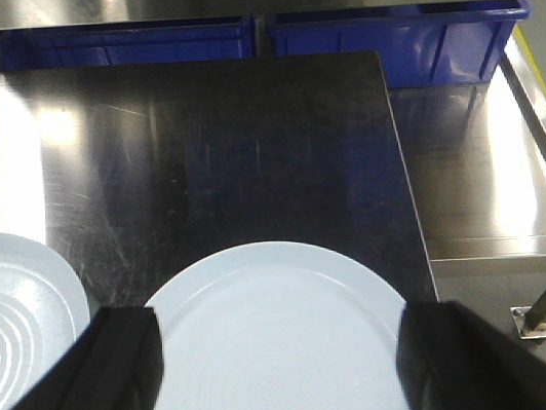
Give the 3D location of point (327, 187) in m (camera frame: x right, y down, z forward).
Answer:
(0.042, -0.013, 0.385)

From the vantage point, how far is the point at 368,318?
0.313 m

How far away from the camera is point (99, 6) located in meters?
0.435

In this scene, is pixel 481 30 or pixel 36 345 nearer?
pixel 36 345

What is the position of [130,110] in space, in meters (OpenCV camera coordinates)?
(-0.125, -0.083, 0.447)

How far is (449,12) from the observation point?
37.42 inches

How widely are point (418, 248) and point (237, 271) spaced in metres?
0.124

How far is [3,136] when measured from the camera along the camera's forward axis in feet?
1.424

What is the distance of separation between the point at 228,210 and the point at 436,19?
75.6cm

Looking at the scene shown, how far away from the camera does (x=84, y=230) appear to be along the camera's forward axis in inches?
14.57

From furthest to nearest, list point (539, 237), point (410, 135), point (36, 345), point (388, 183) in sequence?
point (410, 135) → point (539, 237) → point (388, 183) → point (36, 345)

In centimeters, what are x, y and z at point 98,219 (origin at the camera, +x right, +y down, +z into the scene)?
(-12.9, 1.1, 37.6)

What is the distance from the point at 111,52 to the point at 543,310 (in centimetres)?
95.4

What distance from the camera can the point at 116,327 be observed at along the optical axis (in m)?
0.101

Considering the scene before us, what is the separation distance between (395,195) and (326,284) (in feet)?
0.310

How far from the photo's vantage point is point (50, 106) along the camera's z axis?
0.455 metres

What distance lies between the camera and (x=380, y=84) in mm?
454

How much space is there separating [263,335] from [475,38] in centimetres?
89.6

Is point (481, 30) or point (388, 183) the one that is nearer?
point (388, 183)

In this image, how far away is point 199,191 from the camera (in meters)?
0.388

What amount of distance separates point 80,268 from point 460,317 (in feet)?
0.986

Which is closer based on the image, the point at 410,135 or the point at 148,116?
the point at 148,116

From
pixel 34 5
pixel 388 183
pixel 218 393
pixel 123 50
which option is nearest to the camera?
pixel 218 393
